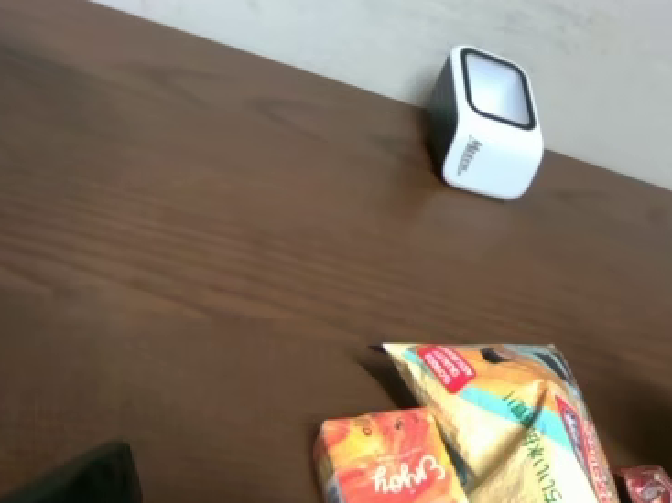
(1) Need depth of point 0,92 from the camera.
Solution: roughly 39.9 centimetres
(2) For point 401,130 and point 332,330, how much farther from the camera is the first?
Solution: roughly 22.2 centimetres
(3) What distance is point 323,6 from the camera at?
Solution: roughly 54.8 centimetres
(4) What's the range from the camera to point 526,238?
Solution: roughly 48.8 centimetres
(5) How far off is point 332,330 from point 314,107?
Solution: roughly 26.3 centimetres
